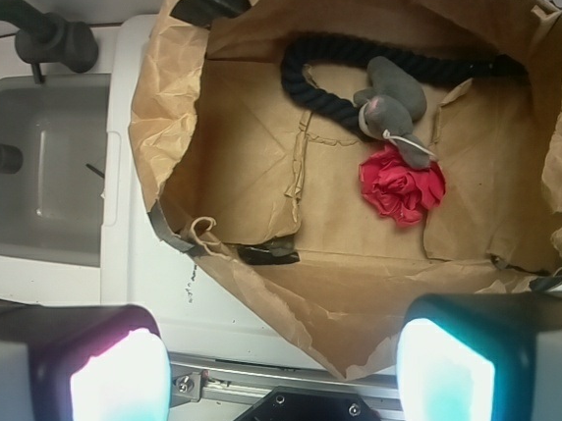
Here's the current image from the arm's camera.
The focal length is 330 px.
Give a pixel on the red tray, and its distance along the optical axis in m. I'd need a view that shows the red tray, and this one doesn't.
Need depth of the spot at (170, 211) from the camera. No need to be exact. 0.14 metres.
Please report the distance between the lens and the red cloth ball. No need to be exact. 0.22 metres.
